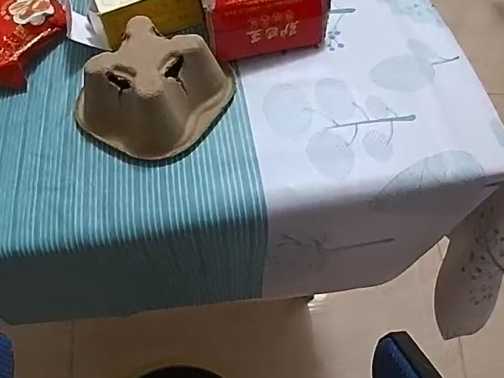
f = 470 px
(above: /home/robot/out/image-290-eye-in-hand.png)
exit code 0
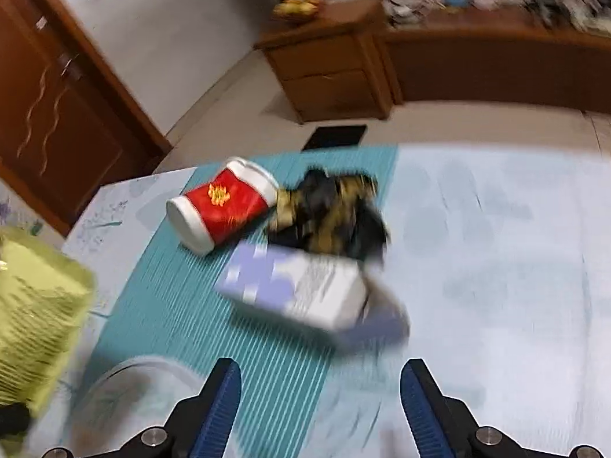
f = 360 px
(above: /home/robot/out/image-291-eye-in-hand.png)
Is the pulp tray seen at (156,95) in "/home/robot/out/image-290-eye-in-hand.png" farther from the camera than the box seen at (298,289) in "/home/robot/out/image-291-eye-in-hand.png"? Yes
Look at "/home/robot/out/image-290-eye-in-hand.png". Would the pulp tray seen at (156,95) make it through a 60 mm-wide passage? No
